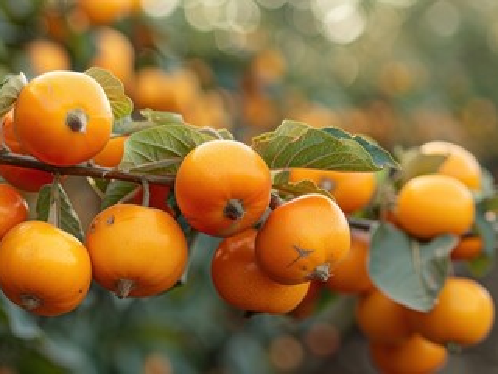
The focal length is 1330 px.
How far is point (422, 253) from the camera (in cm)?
63.7
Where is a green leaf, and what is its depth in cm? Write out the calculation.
Pixel: (319, 150)
Endpoints: (252, 141), (396, 161)
Span in the image = √((396 - 252)² + (161 - 141)²) = 145 px
True span ≈ 5.7 cm
Distance = focal length · true span / span in the image = 1330 · 5.7 / 145 = 52.3 cm
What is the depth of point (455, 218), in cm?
64.0
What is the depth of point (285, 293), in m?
0.538
